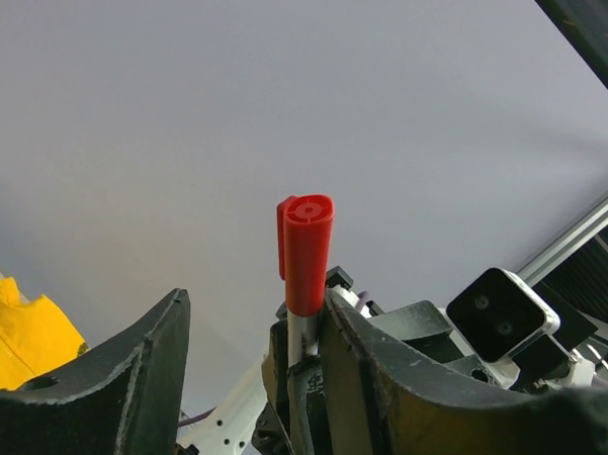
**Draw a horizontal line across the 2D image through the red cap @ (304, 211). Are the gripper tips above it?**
No.

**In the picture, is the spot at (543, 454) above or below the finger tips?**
Below.

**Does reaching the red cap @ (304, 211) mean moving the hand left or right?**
Right.

